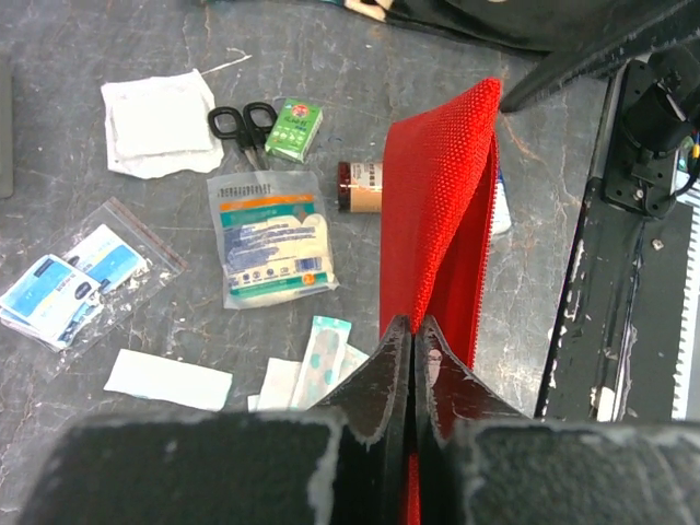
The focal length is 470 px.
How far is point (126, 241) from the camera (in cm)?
39.1
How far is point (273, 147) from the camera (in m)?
0.426
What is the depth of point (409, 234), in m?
0.134
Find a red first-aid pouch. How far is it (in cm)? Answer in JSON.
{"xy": [440, 155], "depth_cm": 12.4}
